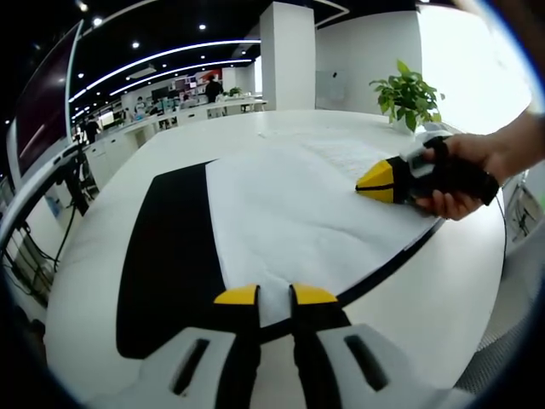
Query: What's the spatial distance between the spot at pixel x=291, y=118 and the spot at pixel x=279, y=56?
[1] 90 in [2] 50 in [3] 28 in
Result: 1
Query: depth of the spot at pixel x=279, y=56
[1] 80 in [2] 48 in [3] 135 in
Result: 1
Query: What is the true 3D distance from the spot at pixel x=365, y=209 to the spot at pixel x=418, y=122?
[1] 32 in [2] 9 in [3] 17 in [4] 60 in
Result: 1
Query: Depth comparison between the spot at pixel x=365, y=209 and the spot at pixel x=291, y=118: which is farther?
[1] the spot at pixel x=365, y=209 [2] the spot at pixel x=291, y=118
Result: 2
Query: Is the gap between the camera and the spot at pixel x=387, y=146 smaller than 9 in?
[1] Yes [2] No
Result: 2
